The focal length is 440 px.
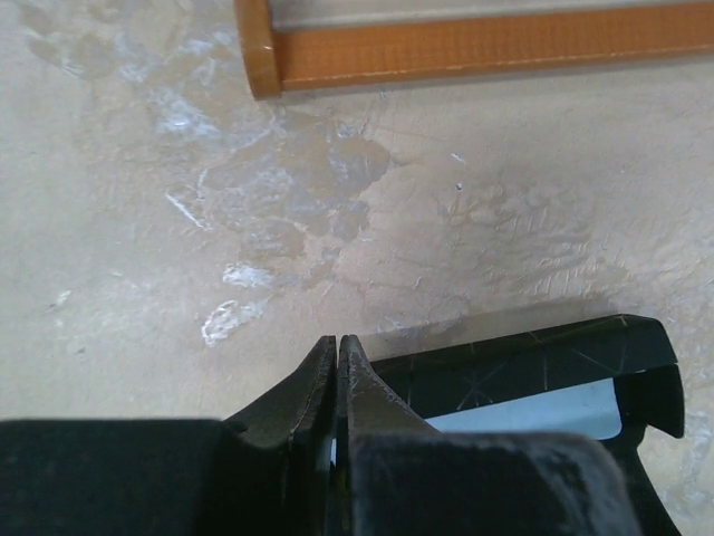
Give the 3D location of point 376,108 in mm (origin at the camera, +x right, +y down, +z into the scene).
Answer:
(6, -72, 193)

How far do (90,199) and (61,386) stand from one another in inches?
3.23

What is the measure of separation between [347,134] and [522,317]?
0.386ft

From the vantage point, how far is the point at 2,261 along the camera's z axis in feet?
0.591

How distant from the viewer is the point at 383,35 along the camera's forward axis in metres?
0.167

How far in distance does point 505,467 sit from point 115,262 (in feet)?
0.637

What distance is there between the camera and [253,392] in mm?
195

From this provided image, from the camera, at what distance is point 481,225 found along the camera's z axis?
20.1 centimetres

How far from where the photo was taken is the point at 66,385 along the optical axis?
0.186 m

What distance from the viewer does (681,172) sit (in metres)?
0.210

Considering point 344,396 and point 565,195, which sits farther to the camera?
point 565,195

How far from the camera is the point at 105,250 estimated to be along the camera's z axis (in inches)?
7.26

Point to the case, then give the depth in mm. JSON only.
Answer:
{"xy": [536, 363], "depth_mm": 177}

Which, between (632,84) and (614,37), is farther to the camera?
(632,84)

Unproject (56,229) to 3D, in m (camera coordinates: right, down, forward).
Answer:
(-0.130, -0.018, 0.182)

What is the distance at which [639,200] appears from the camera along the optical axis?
0.684ft

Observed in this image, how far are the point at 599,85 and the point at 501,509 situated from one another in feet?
0.745
